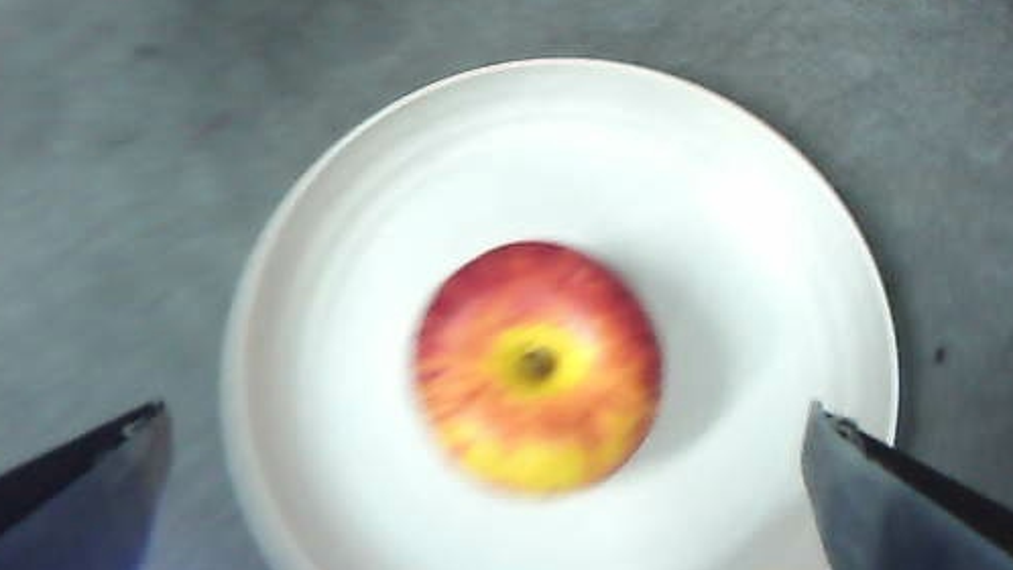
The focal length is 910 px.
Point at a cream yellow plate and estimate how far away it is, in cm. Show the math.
Pixel: (737, 235)
Opposite edges: (224, 349), (896, 419)
Apparent size = sqrt((896 - 224)^2 + (419 - 349)^2) = 676 px
Physical size ≈ 20.3 cm
Depth = focal length * physical size / apparent size = 910 * 20.3 / 676 = 27.3 cm
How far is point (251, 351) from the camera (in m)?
0.30
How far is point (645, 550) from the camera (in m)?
0.28
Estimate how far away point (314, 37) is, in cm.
33.8
